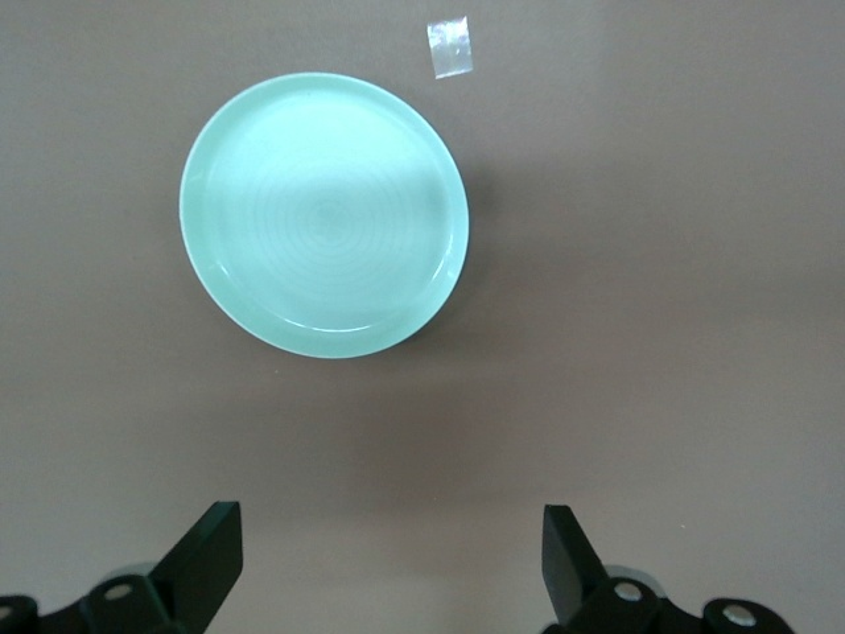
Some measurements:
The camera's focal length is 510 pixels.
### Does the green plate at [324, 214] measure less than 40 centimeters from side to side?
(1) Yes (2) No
1

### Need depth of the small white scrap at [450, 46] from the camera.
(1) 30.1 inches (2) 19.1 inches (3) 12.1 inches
3

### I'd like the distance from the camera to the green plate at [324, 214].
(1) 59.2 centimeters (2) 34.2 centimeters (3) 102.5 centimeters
2

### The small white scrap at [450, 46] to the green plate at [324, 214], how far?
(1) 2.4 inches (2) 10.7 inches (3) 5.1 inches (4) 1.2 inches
3

